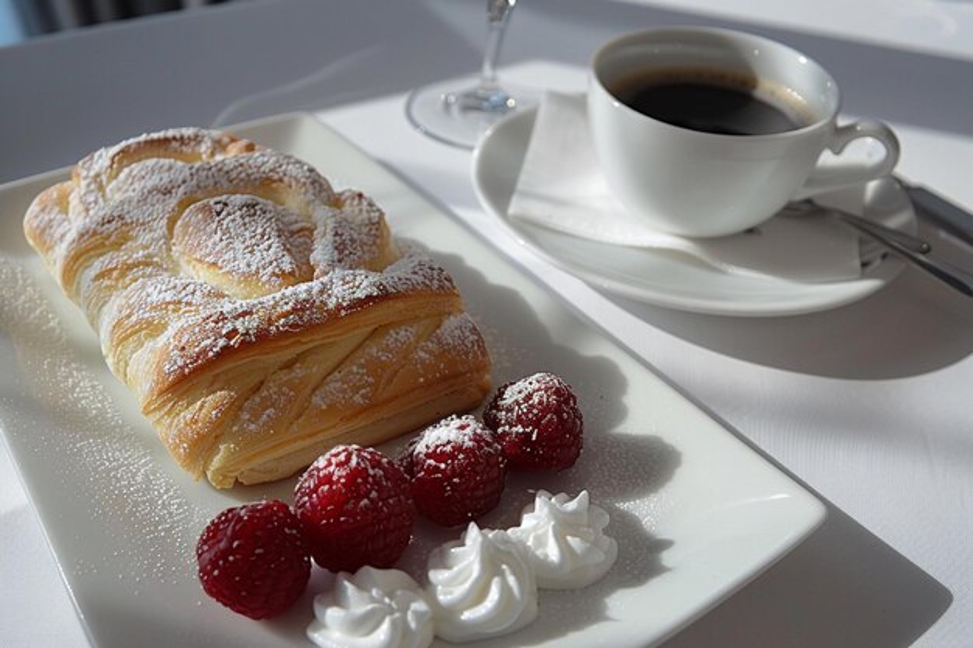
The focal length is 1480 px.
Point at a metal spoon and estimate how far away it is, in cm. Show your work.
Position in the image: (864, 226)
Edges: (791, 202), (931, 247)
Apparent size = √((931 - 791)² + (247 - 202)²) = 147 px
Physical size ≈ 4.6 cm
Distance = focal length · physical size / apparent size = 1480 · 4.6 / 147 = 46.3 cm
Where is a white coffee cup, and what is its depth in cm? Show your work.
Position in the image: (718, 159)
Edges: (588, 112), (896, 156)
Apparent size = √((896 - 588)² + (156 - 112)²) = 311 px
Physical size ≈ 9.8 cm
Distance = focal length · physical size / apparent size = 1480 · 9.8 / 311 = 46.6 cm
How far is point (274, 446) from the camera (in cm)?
37.8
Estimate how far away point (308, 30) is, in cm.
60.7
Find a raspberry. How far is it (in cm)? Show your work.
Position in the image: (355, 508)
Edges: (338, 446), (370, 564)
Apparent size = √((370 - 338)² + (564 - 446)²) = 122 px
Physical size ≈ 3.0 cm
Distance = focal length · physical size / apparent size = 1480 · 3.0 / 122 = 36.4 cm
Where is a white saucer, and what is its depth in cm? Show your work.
Position in the image: (672, 266)
Edges: (479, 198), (880, 288)
Apparent size = √((880 - 479)² + (288 - 198)²) = 411 px
Physical size ≈ 12.8 cm
Distance = focal length · physical size / apparent size = 1480 · 12.8 / 411 = 46.1 cm
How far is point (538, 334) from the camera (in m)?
0.43
